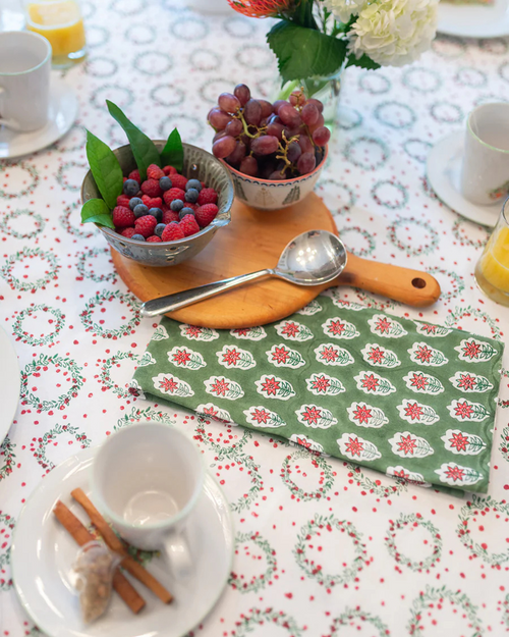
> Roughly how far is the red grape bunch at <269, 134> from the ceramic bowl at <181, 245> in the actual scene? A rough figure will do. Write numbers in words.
seventeen centimetres
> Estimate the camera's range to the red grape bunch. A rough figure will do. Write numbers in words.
one hundred two centimetres
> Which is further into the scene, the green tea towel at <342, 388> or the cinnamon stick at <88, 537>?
the green tea towel
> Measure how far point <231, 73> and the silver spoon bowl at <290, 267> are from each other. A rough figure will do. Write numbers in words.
forty-one centimetres
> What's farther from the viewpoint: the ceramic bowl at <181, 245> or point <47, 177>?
point <47, 177>
